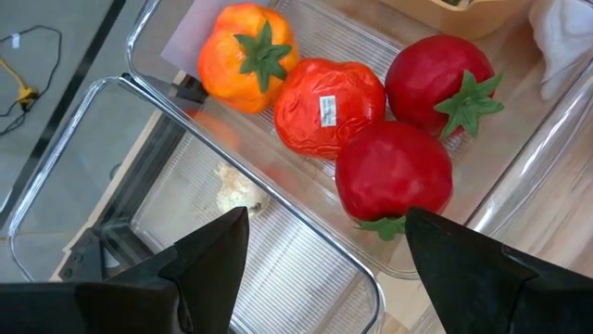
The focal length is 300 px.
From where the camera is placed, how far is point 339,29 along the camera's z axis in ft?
0.875

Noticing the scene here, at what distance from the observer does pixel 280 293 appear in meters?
0.265

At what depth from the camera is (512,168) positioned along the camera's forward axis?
225 millimetres

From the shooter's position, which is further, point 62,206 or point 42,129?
point 42,129

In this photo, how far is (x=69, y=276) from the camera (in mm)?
304

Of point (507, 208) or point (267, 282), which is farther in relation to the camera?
point (267, 282)

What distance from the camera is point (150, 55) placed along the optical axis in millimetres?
215

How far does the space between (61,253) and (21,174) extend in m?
1.726

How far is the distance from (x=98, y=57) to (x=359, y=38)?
1630 millimetres

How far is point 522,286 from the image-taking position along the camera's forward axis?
0.057 m

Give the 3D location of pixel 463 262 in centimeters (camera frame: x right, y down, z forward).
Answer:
(4.1, 2.3, 7.4)

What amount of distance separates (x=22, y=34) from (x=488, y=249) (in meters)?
2.287

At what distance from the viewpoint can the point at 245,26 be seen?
209mm

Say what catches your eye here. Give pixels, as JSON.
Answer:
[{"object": "clear basket", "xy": [320, 250]}]

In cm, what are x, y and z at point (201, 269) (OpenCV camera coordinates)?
(-2.2, 2.3, 6.8)

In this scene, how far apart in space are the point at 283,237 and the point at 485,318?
0.210 metres

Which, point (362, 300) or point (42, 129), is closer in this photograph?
point (362, 300)

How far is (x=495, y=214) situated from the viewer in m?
0.226
